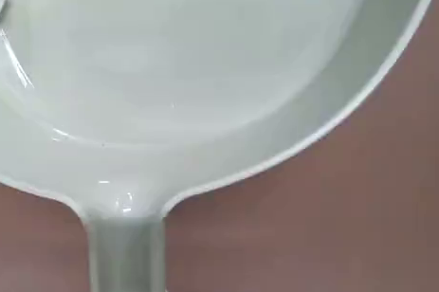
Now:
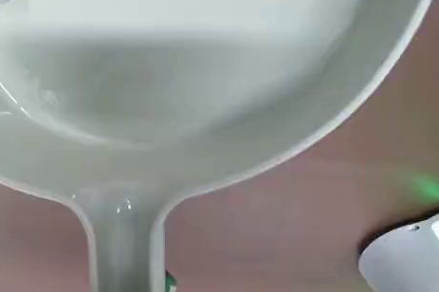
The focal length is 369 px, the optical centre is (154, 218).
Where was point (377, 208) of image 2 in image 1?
out of view
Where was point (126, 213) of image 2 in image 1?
moved
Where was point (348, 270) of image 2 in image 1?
out of view
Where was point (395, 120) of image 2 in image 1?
out of view
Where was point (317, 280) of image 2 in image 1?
out of view
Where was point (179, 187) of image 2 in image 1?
moved
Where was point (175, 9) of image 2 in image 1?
out of view
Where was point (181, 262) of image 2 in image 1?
out of view
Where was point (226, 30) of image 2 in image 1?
out of view
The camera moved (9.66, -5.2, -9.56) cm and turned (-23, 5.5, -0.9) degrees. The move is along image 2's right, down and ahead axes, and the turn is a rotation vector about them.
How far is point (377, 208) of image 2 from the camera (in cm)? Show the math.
Match in image 1: out of view, so can't triangulate
Depth by eye ≈ 46.0 cm
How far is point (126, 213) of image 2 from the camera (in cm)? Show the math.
Match in image 1: it moved, so can't triangulate
Depth by eye ≈ 13.9 cm
